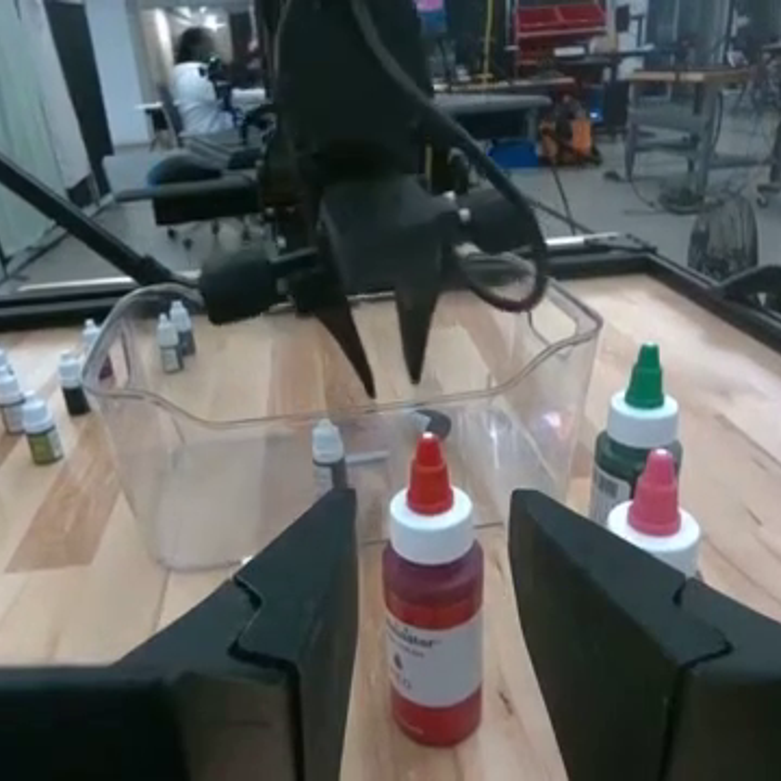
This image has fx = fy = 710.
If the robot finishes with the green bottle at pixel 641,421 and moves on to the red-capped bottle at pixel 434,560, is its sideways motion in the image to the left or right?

Left

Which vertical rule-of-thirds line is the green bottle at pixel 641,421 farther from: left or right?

Left

